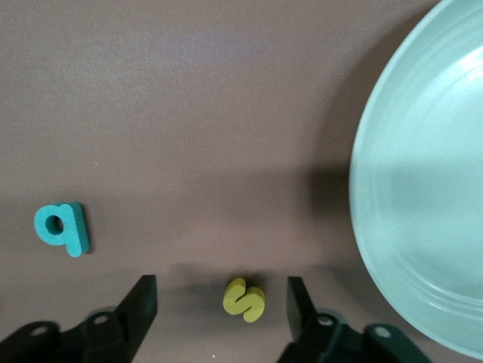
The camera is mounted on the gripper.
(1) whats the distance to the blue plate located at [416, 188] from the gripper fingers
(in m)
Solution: approx. 0.120 m
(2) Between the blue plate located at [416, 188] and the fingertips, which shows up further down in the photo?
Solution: the fingertips
